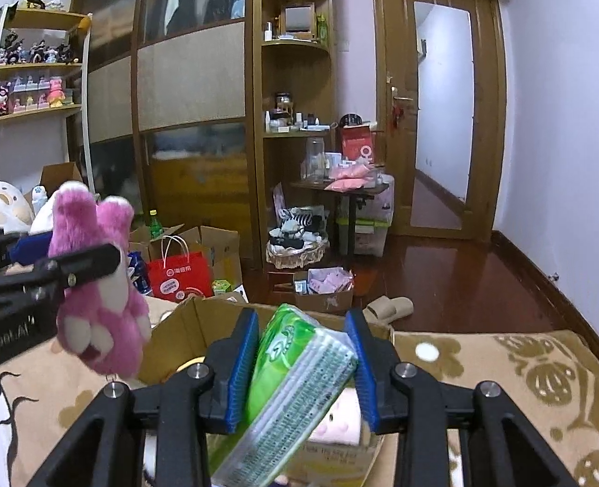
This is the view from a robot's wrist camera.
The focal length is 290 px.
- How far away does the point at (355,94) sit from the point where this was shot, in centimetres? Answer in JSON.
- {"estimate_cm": 160}
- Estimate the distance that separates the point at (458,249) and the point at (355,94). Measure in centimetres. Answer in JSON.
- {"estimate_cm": 123}
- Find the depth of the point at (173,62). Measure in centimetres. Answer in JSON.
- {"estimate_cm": 113}
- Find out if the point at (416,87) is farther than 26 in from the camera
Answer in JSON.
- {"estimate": true}
